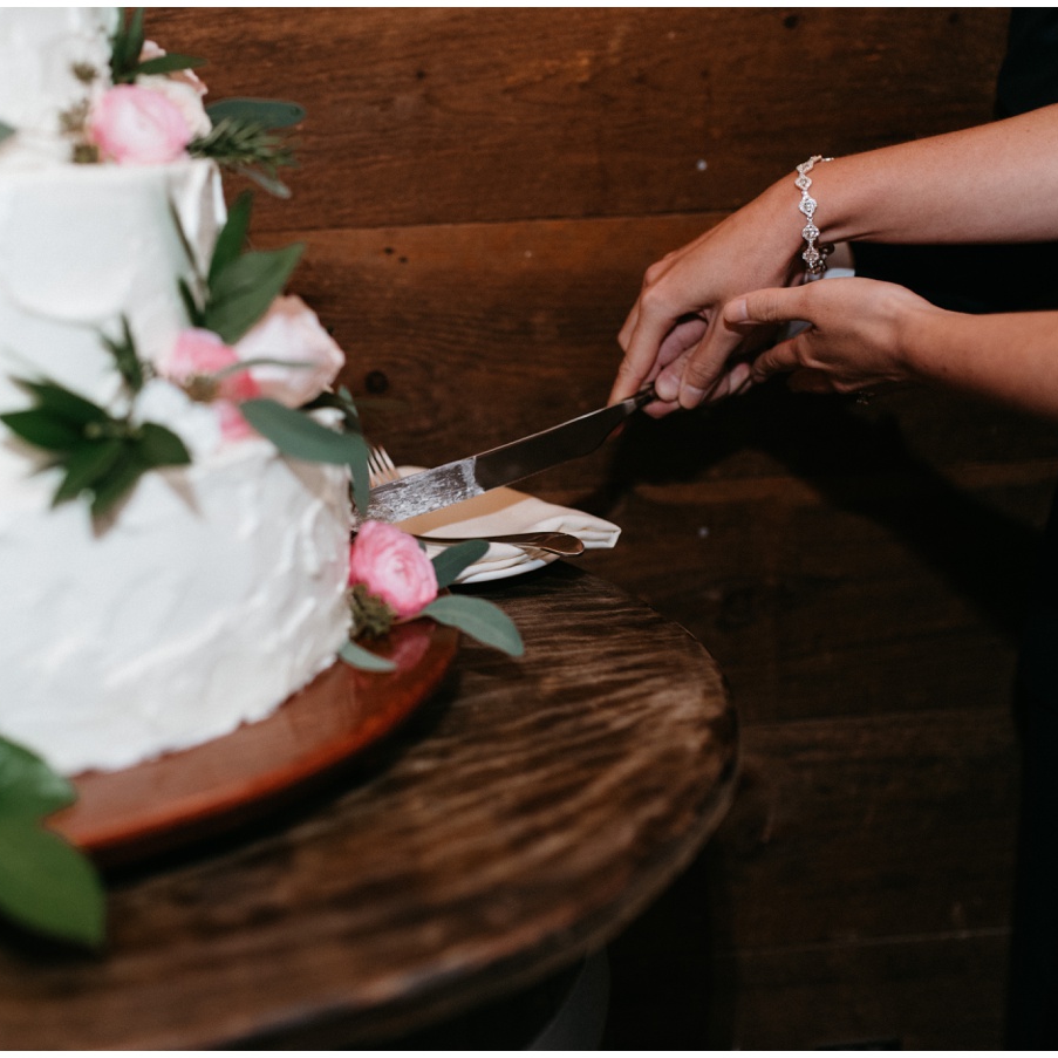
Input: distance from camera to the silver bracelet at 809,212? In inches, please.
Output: That's 32.4 in.
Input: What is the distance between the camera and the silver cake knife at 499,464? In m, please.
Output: 0.810 m from the camera.
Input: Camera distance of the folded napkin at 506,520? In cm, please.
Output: The camera is 84.9 cm from the folded napkin at 506,520.
